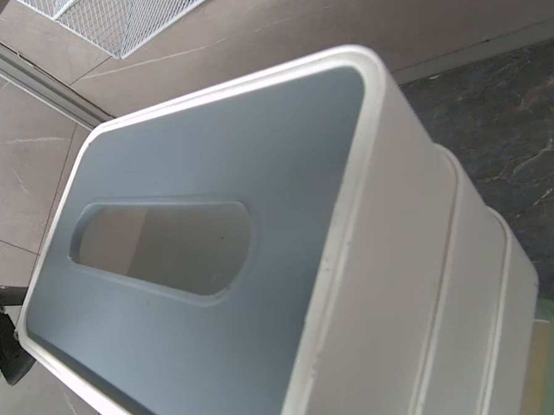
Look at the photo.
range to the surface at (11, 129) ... 67.4 centimetres
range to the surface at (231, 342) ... 11.9 centimetres
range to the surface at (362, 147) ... 12.2 centimetres
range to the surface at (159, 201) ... 16.6 centimetres
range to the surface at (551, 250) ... 43.3 centimetres
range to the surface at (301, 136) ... 13.6 centimetres
